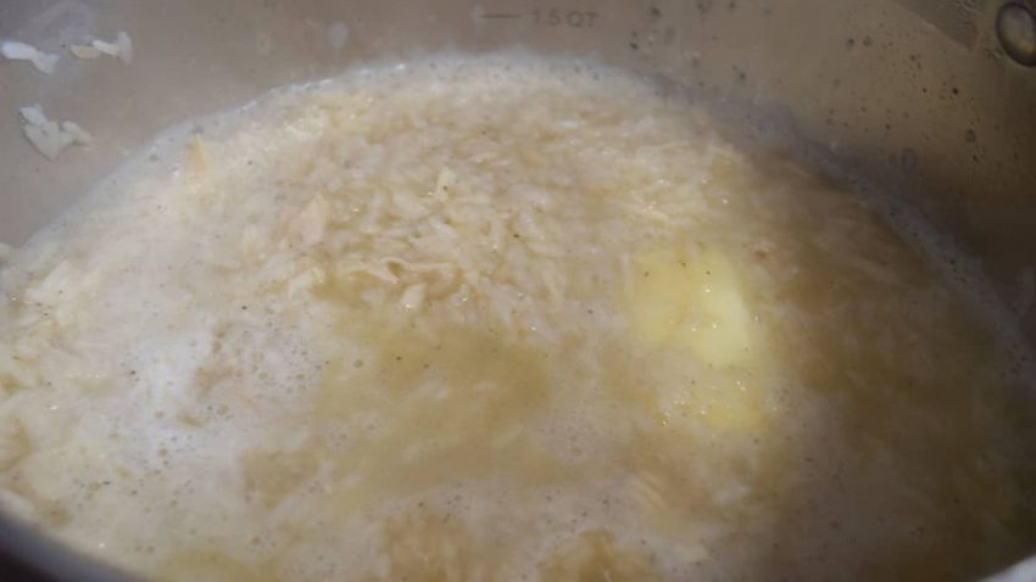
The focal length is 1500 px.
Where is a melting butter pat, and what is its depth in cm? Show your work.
Position in the image: (691, 306)
Opposite edges: (634, 262), (753, 354)
Apparent span = √((753 − 634)² + (354 − 262)²) = 150 px
Real span ≈ 2.6 cm
Distance from the camera = focal length × real span / apparent span = 1500 × 2.6 / 150 = 26.0 cm
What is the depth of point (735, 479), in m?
0.237
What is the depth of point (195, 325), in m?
0.258
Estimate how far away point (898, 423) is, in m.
0.245
